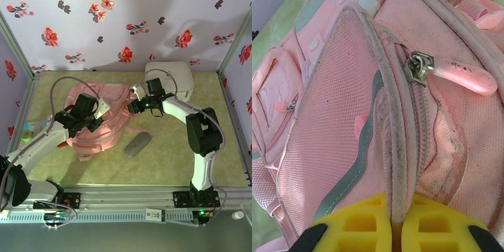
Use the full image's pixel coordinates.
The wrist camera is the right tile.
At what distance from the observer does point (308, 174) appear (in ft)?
0.472

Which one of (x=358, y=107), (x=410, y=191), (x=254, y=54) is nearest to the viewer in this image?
(x=410, y=191)

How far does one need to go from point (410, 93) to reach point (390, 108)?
12mm

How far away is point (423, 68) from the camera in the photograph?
7.9 cm

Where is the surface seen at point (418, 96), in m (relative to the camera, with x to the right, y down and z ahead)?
(0.015, -0.011, 0.077)

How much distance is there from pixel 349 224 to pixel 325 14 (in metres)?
0.242

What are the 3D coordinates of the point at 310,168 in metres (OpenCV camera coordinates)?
(-0.045, 0.028, 0.142)

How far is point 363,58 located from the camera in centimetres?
10.1

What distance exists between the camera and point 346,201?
11.3 centimetres

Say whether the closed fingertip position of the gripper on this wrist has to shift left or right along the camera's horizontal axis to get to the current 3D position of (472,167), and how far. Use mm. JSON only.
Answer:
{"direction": "right", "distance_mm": 30}

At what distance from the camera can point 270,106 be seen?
0.948ft

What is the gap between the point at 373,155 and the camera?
0.311ft

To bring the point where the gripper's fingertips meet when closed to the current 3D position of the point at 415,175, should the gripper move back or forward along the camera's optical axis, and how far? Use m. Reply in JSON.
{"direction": "back", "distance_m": 0.025}

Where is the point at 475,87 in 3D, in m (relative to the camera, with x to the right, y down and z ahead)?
(0.041, -0.016, 0.083)

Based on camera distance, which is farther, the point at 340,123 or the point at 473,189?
the point at 340,123

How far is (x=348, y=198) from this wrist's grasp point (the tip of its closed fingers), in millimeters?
31

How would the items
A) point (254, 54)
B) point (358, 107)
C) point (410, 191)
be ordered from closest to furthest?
point (410, 191)
point (358, 107)
point (254, 54)

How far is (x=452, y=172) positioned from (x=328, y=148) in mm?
76

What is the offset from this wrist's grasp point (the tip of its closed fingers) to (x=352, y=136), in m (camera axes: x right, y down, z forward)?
(-0.022, -0.024, 0.016)

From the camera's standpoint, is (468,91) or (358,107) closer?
(468,91)

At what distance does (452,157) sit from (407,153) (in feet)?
0.075

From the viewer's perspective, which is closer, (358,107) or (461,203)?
(461,203)

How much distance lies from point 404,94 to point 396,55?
19 millimetres

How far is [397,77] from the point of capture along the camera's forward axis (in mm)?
77

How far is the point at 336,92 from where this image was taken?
12.0cm

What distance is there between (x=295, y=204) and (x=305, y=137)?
0.055 metres

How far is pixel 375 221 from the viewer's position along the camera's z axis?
6.8cm
